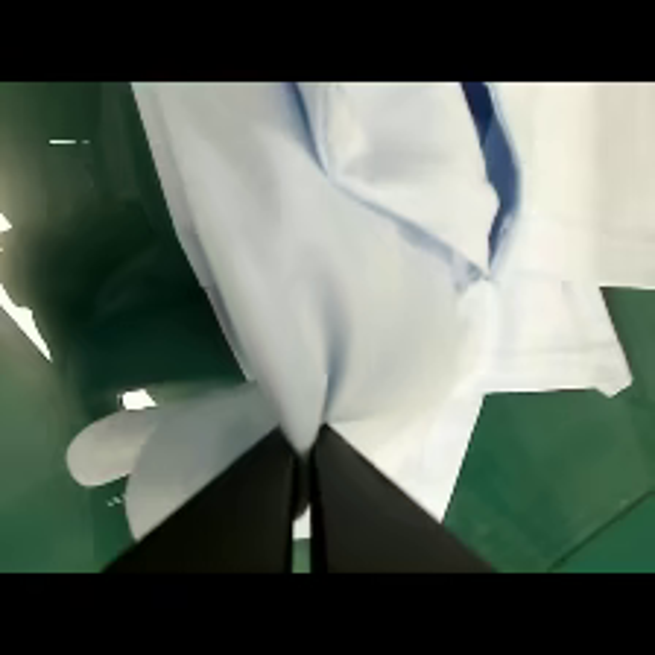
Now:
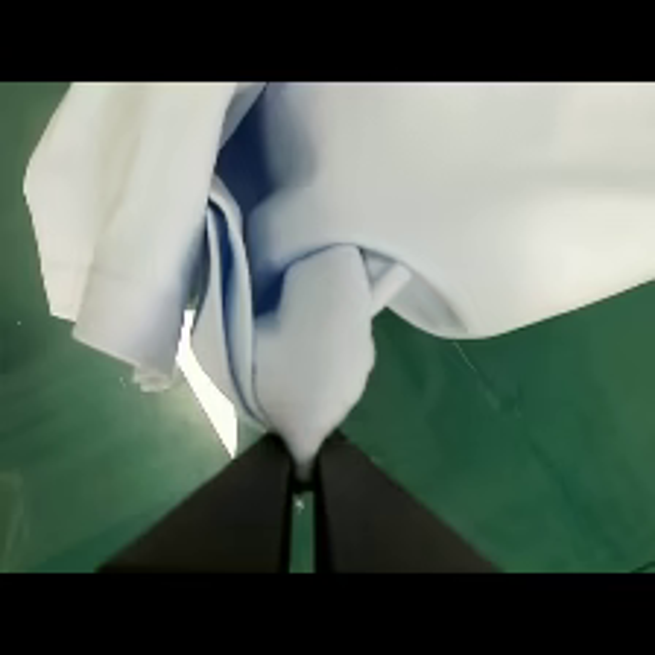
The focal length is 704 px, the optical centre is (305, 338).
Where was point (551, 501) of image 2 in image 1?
[451, 531]
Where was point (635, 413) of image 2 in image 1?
[527, 429]
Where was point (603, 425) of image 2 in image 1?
[497, 446]
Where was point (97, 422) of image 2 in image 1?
out of view
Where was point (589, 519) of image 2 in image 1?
[489, 540]
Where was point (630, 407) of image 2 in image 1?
[521, 425]
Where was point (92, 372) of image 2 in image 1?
out of view
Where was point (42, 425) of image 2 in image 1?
out of view
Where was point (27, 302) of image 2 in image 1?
out of view
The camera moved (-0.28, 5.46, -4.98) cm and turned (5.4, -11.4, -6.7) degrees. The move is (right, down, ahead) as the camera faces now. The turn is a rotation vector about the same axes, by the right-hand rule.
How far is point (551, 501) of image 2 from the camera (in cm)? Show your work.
Same point in image 1: (451, 531)
Lens distortion: small
With the camera's turn undone = (451, 531) rotated by (-5.4, 11.4, 6.7) degrees = (582, 645)
Disparity in y = 645 - 501 = 144 px
Pixels from centre = 645 - 338 = 307 px
Depth = (focal length * move down - pixels from centre * move ahead) / disparity = (704 * 5.46 - 307 * (-4.98)) / 144 = (3843.84 - (-1528.86)) / 144 = 5372.7 / 144 = 37.3 cm
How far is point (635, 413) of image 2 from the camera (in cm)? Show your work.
Same point in image 1: (527, 429)
Lens distortion: small
With the camera's turn undone = (527, 429) rotated by (-5.4, 11.4, 6.7) degrees = (682, 546)
Disparity in y = 546 - 413 = 133 px
Pixels from centre = 546 - 338 = 208 px
Depth = (focal length * move down - pixels from centre * move ahead) / disparity = (704 * 5.46 - 208 * (-4.98)) / 133 = (3843.84 - (-1035.84)) / 133 = 4879.68 / 133 = 36.7 cm
